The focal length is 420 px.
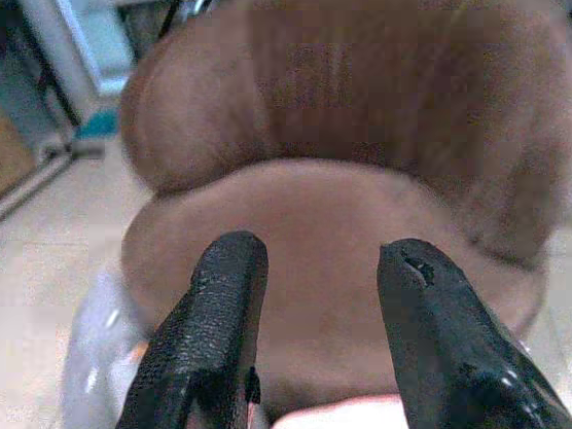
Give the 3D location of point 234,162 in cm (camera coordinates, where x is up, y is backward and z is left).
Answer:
(12.5, -100.1, 12.3)

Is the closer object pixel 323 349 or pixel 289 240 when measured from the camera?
pixel 323 349

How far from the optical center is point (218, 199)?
89.9 cm

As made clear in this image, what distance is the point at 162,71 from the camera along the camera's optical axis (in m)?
0.895

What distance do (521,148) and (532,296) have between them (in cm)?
23.8

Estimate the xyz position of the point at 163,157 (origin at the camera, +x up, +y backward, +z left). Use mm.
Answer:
(122, -910, 265)

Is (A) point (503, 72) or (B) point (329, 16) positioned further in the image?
(B) point (329, 16)

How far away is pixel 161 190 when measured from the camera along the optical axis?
95.7cm

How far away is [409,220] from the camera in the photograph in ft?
2.519

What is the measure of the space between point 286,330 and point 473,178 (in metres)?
0.374

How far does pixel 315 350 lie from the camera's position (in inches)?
23.14

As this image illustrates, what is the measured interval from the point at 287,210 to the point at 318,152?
8.93 inches

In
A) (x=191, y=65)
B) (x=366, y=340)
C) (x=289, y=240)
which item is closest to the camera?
(x=366, y=340)

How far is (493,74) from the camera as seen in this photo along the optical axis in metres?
0.645

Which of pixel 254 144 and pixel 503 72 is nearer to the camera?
pixel 503 72

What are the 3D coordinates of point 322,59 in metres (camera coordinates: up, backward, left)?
(0.329, -0.891, -0.078)

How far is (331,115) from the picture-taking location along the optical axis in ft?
3.007

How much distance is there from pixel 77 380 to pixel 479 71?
2.807 ft

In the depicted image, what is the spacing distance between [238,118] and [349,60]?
0.904ft

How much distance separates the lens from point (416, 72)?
79.6 cm

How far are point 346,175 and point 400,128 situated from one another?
151 millimetres

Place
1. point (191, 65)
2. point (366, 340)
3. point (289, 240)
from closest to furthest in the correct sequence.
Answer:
point (366, 340) < point (289, 240) < point (191, 65)

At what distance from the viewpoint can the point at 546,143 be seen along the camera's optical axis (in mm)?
562
